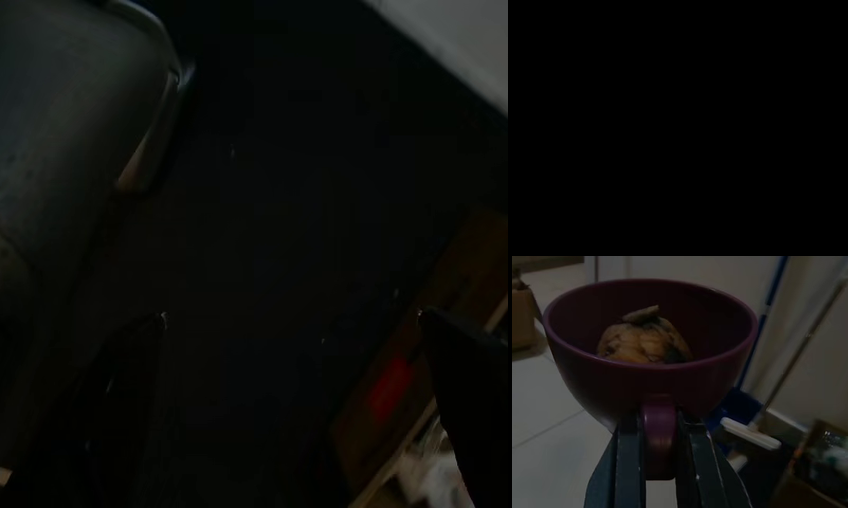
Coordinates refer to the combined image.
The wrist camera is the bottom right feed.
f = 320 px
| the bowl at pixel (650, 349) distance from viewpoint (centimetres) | 14 |
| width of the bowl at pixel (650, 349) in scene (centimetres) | 8 |
